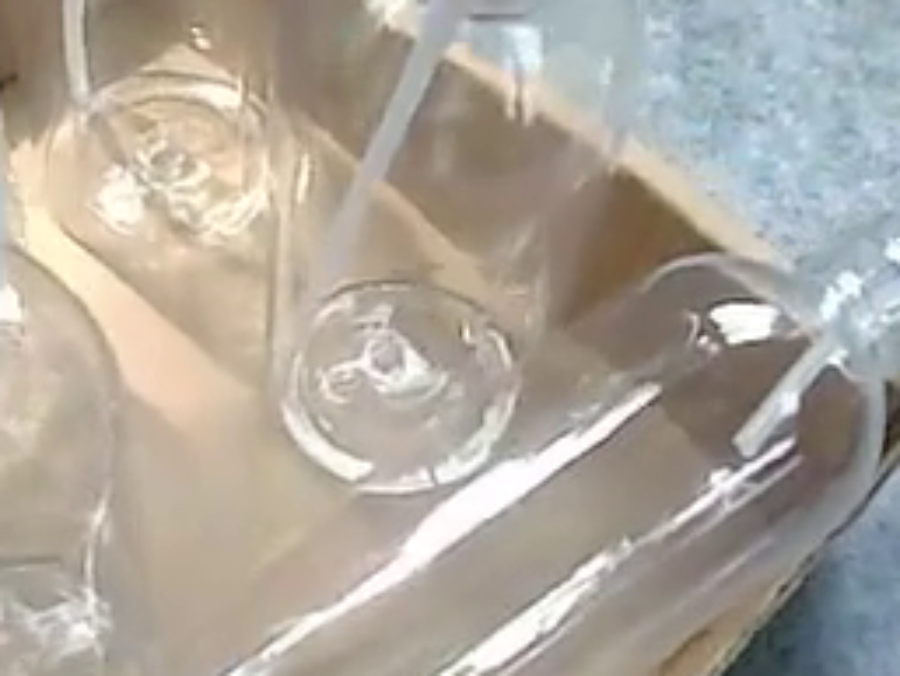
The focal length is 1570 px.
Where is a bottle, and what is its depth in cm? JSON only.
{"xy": [457, 26], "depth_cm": 15.8}
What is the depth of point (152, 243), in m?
0.260
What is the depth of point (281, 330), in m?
0.237
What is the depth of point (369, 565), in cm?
23.9
